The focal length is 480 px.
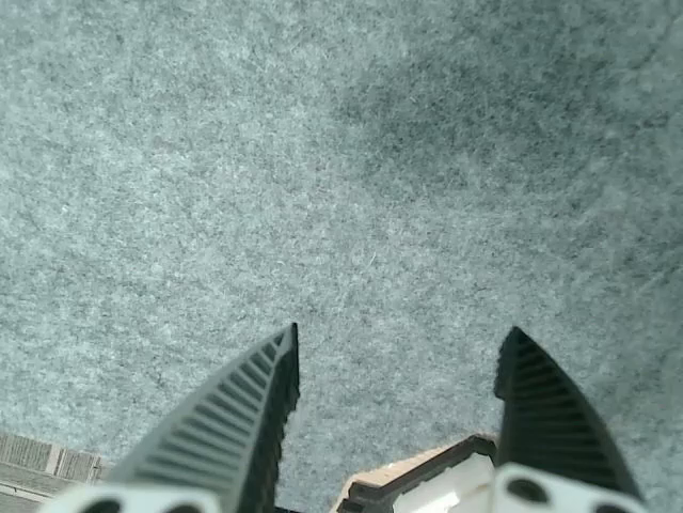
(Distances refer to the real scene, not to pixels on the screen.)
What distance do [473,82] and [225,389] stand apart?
0.448 ft

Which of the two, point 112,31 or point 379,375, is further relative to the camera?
point 379,375

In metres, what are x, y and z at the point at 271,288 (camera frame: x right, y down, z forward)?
(-0.029, 0.013, 0.205)

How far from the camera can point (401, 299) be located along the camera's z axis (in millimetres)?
209

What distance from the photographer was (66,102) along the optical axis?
0.560 ft

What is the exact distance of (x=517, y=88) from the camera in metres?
0.17

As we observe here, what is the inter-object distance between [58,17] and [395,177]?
12.8 centimetres

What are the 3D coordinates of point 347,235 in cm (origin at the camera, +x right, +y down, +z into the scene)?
(0.3, -0.9, 19.6)

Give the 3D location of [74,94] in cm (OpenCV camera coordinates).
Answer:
(-9.3, -5.7, 17.0)

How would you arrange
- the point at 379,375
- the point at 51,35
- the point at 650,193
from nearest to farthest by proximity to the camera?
the point at 51,35 → the point at 650,193 → the point at 379,375

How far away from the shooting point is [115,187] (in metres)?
0.18

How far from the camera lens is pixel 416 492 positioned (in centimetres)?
25.2

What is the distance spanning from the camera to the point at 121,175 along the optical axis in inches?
7.16

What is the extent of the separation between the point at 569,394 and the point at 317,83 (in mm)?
128

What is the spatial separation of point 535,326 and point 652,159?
8.2 cm

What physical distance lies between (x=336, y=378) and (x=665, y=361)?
0.514 feet

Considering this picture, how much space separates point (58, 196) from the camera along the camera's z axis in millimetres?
184

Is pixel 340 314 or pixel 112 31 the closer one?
pixel 112 31

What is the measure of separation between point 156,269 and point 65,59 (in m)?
0.08

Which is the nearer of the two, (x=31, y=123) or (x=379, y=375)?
(x=31, y=123)

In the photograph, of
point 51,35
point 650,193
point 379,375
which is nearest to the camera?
point 51,35

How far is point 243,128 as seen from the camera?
0.18m

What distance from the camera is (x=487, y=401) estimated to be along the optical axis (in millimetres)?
229
